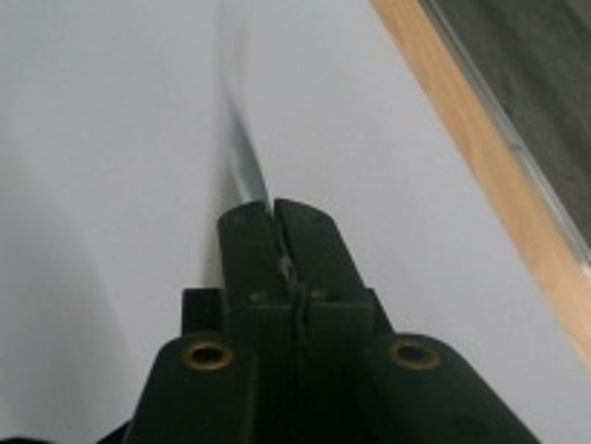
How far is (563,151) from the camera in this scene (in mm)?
1459

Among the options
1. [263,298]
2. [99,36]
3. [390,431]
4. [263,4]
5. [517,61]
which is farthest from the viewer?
[517,61]

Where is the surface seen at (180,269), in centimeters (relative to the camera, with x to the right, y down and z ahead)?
(-7.3, 3.0, 38.9)

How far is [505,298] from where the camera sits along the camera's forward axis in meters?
0.462

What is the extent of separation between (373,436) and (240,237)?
4.8 centimetres

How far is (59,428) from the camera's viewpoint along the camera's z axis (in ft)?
1.096

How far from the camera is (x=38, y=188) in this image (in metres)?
0.377

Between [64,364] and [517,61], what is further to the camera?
[517,61]

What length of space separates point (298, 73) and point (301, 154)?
0.226 ft

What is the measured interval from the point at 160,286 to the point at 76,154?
10.3cm

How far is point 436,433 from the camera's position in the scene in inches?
2.45

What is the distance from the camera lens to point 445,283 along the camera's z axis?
1.476 feet

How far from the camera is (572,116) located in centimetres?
150.6

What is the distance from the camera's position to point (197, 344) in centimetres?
7.5

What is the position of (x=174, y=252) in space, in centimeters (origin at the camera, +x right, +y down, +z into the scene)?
(-7.8, 1.9, 39.3)

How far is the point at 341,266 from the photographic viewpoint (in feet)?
0.308

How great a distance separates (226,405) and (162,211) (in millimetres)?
345

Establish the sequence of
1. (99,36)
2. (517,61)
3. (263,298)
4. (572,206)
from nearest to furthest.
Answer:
(263,298) < (99,36) < (572,206) < (517,61)

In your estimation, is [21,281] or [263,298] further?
[21,281]

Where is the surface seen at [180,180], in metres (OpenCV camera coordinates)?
(-0.078, -0.028, 0.412)

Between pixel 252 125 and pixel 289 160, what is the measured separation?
3.6cm

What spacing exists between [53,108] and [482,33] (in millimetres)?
1319
